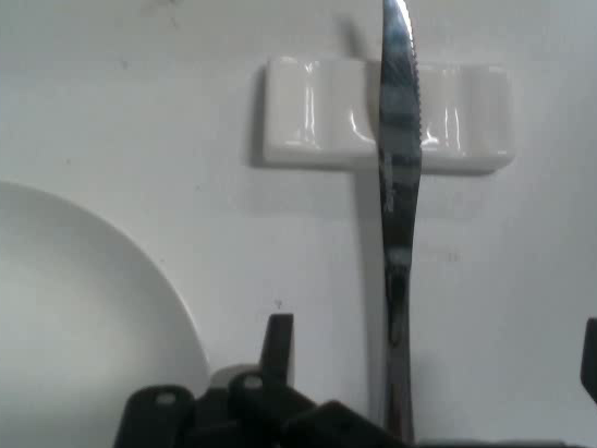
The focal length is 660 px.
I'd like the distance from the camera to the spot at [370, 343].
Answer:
Roughly 27.8 cm
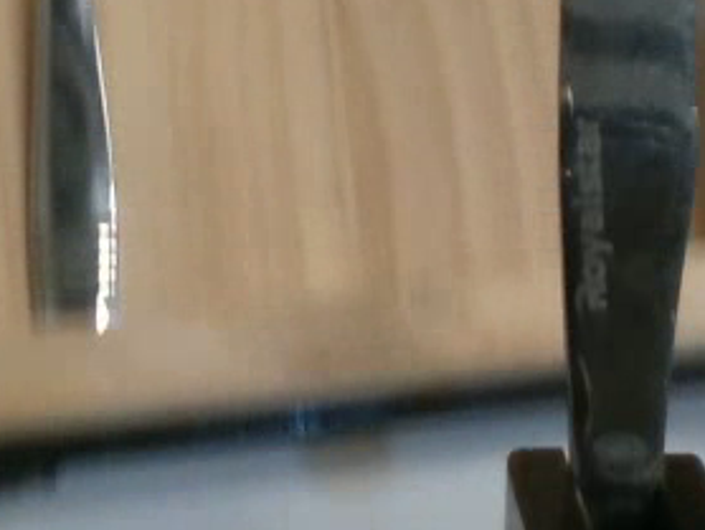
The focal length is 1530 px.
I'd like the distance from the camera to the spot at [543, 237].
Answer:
Roughly 36.6 cm
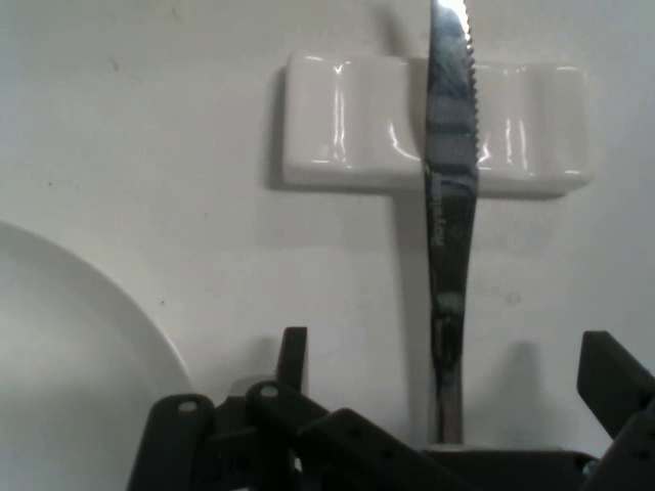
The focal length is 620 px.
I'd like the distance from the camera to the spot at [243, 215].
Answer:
Roughly 21.8 cm
